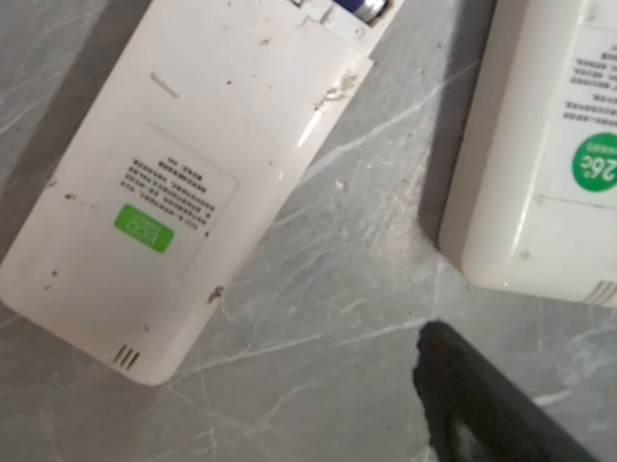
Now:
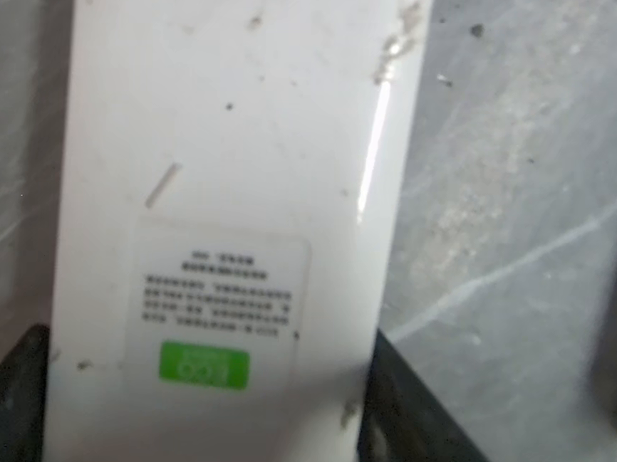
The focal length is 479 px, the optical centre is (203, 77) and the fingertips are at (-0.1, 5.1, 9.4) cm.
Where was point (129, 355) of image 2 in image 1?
[101, 203]
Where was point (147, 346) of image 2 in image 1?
[115, 202]
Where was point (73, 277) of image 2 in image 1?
[86, 140]
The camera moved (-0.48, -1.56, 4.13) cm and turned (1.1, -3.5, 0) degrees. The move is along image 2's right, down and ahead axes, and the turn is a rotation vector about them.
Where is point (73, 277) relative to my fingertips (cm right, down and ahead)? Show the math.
Same point in image 1: (86, 140)
Lens distortion: small
With the camera's turn undone = (86, 140) rotated by (-1.1, 3.5, 0) degrees = (116, 149)
Shift in y = 149 - 277 = -128 px
Pixels from centre = 149 - 77 = 72 px
Depth = (focal length * move down - pixels from centre * move ahead) / shift = (479 * (-1.56) - 72 * 4.13) / (-128) = (-747.24 - 297.36) / (-128) = -1044.6 / (-128) = 8.2 cm
Right of the camera: about -2.2 cm
Down from the camera: about 3.2 cm
Offset = (right, down, depth) - fingertips = (-2.2, 3.2, 8.2) - (-0.1, 5.1, 9.4) = (-2.1, -1.9, -1.2) cm
Between the fingers? no
